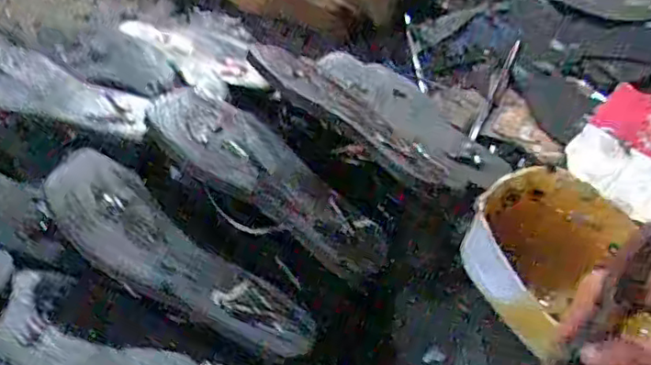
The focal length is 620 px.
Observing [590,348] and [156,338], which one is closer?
[590,348]

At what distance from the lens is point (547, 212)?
2.023 feet

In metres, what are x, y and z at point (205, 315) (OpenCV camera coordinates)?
(-0.097, 0.107, 0.495)

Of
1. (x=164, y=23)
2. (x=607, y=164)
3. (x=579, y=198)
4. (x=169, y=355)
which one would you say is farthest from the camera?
(x=164, y=23)

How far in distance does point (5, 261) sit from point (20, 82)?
0.590 feet

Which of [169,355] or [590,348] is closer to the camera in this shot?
[590,348]

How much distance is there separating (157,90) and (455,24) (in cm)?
51.9

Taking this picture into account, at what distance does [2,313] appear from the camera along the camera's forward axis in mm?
469

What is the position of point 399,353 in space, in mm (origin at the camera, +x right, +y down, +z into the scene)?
(70, 162, 588)

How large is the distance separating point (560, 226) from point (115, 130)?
43.4 cm

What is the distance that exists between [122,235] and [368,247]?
0.735 feet

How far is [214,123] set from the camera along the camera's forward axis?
57.4 cm

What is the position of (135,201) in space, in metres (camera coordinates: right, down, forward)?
(-0.164, 0.016, 0.530)

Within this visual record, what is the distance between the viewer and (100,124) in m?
0.55

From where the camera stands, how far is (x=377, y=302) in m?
0.60

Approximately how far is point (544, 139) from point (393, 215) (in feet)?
0.93

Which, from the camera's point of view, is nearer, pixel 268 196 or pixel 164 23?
pixel 268 196

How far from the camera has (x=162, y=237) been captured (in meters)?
0.52

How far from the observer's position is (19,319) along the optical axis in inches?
18.39

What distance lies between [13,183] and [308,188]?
0.26m

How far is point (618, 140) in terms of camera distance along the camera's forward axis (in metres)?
0.79

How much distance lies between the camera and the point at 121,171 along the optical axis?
0.54 meters

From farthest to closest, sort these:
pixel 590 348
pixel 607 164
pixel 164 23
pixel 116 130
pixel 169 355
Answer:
pixel 164 23, pixel 607 164, pixel 116 130, pixel 169 355, pixel 590 348
